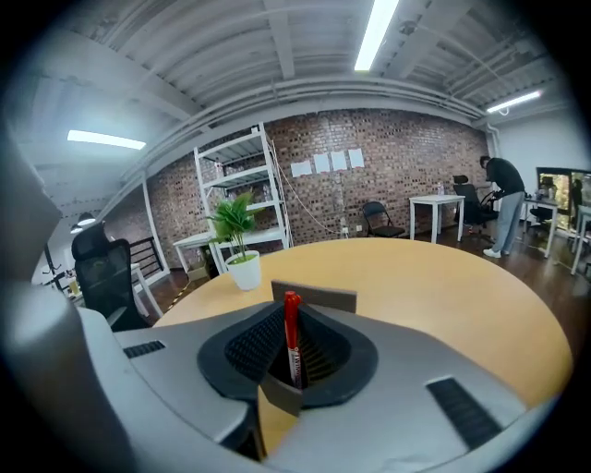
**Question:** How far does the camera sit from the red marker at (292, 333)?
**Answer:** The camera is 0.10 m from the red marker at (292, 333).

**Question:** How far does the camera sit from the surface at (423, 235)?
**Answer:** The camera is 1.95 m from the surface at (423, 235).

**Question:** How far does the camera sit from the surface at (322, 156)?
**Answer:** The camera is 1.90 m from the surface at (322, 156).

**Question:** How far does the camera sit from the surface at (368, 118)?
**Answer:** The camera is 1.69 m from the surface at (368, 118).

**Question:** How far does the camera sit from the surface at (381, 198)?
**Answer:** The camera is 1.96 m from the surface at (381, 198).

